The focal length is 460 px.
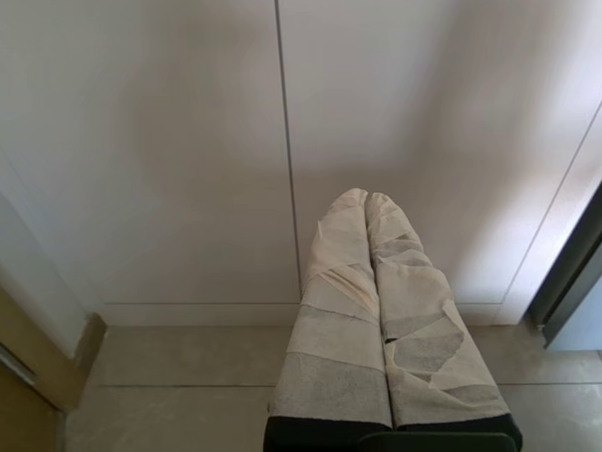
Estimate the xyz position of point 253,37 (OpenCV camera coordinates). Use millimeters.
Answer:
(-62, -242, 618)

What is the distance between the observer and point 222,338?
45.54 inches

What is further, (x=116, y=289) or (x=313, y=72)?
(x=116, y=289)

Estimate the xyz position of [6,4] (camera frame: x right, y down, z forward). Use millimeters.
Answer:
(-350, -262, 585)

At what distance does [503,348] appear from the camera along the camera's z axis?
112.5 cm

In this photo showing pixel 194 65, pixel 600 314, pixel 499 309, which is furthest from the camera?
pixel 499 309

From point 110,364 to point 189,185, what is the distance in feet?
1.802

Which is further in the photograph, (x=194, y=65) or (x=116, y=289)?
(x=116, y=289)

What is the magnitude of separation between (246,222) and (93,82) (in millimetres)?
340

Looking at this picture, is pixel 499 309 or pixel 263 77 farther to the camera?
pixel 499 309

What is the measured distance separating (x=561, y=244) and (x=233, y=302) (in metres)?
0.706

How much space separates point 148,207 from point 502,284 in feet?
2.461

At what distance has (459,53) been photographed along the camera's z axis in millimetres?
631

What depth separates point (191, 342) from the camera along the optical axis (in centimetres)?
114.8

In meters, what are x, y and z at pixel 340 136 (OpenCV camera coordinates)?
(0.059, -0.139, 0.737)

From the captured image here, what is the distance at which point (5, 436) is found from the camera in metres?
0.823

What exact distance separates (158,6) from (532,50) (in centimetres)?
48.4

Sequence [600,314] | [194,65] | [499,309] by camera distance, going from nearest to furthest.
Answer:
[194,65]
[600,314]
[499,309]

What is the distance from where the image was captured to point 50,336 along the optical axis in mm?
936

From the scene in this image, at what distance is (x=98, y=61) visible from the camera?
25.31 inches

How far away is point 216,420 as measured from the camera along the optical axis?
41.21 inches

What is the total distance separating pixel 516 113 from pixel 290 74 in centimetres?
34.1

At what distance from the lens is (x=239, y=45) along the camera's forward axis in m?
0.626
